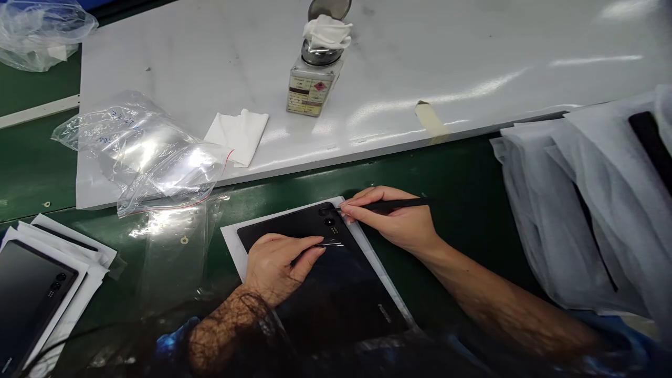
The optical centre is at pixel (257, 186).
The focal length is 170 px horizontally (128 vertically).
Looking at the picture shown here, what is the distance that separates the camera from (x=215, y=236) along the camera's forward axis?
27.0 centimetres

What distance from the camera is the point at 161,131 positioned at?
256mm

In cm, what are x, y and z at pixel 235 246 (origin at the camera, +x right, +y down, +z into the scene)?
(-3.5, 12.5, 25.9)

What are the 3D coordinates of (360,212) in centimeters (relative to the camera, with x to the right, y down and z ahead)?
(12.4, 4.4, 20.1)

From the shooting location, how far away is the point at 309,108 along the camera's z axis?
233 millimetres

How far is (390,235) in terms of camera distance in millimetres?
187

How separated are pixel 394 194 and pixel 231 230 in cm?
22.6

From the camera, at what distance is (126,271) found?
0.285 m

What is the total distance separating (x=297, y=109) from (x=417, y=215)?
0.757 ft

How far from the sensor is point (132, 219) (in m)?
0.295

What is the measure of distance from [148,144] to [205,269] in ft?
0.899

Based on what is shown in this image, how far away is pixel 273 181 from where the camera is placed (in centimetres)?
27.9

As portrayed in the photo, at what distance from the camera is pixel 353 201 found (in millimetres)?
209

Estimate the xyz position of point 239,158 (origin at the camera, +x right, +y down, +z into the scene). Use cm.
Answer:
(-2.7, -5.3, 24.7)

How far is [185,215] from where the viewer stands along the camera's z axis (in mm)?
282

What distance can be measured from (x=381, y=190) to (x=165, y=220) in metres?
0.324
